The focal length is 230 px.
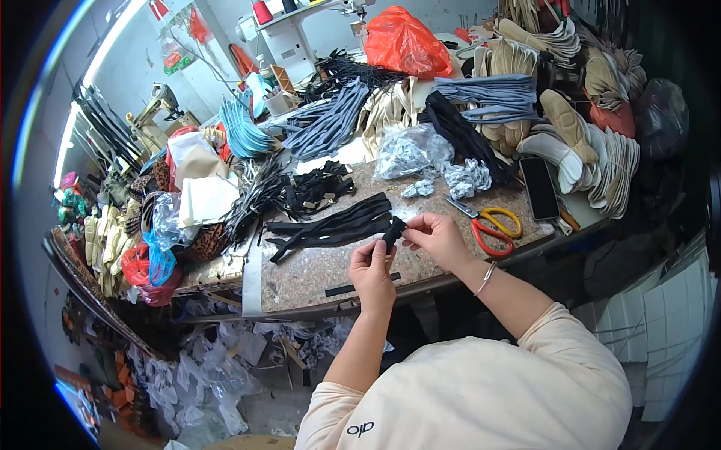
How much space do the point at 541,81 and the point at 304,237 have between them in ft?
2.397

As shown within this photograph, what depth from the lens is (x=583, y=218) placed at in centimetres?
38.1

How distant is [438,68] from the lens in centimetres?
58.2

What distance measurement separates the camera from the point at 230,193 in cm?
63.6

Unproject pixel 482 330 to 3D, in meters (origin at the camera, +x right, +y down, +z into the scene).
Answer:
(0.261, 0.260, 0.449)

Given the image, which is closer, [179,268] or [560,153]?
[560,153]

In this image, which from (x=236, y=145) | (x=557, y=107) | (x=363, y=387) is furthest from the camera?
(x=236, y=145)

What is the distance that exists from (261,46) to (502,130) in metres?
0.929

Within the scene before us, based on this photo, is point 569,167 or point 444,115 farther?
point 444,115

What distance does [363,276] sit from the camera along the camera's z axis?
0.343 meters

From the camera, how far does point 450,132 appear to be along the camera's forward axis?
54.3 centimetres

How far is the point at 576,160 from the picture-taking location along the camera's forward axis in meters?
0.357

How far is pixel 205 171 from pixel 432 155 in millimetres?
748

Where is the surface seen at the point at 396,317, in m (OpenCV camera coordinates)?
(0.069, 0.273, 0.596)

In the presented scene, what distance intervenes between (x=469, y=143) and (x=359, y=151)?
310 millimetres

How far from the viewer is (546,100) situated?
367 millimetres

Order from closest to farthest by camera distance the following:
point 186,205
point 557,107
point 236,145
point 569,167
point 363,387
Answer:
point 363,387 → point 557,107 → point 569,167 → point 186,205 → point 236,145

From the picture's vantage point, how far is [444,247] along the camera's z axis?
329 millimetres

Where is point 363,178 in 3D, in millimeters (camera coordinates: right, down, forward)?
(-18, -104, 583)

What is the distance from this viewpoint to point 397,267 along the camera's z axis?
17.78 inches

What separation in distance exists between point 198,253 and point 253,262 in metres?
0.238

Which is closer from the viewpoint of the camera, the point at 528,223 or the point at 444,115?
the point at 528,223

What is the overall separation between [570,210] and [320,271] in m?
0.623
